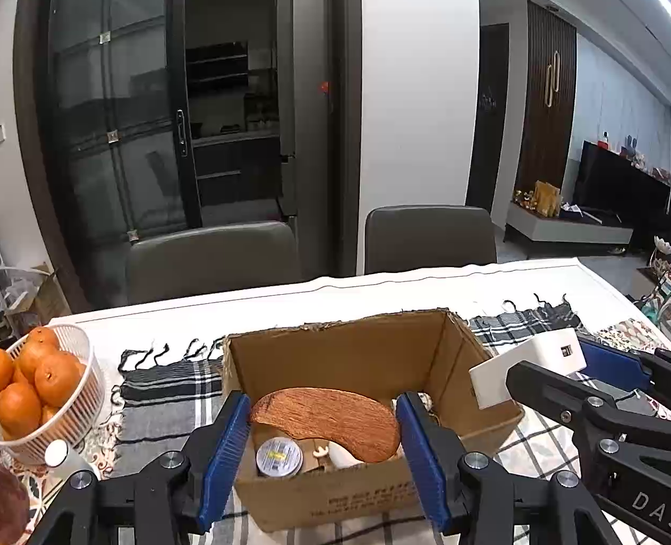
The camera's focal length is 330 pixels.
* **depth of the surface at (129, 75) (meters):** 1.0
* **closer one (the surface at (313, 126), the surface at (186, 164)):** surface at (186, 164)
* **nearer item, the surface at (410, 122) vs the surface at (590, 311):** surface at (590, 311)
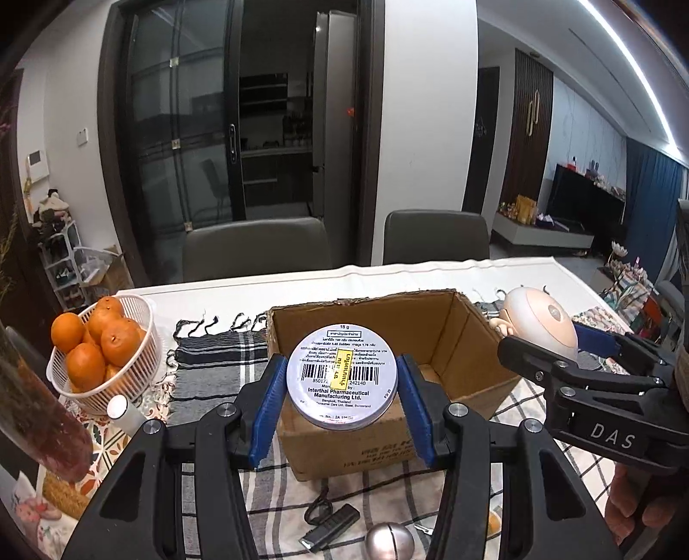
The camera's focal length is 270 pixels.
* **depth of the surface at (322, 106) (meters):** 1.3
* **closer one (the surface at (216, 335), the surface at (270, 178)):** surface at (216, 335)
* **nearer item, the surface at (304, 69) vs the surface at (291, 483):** surface at (291, 483)
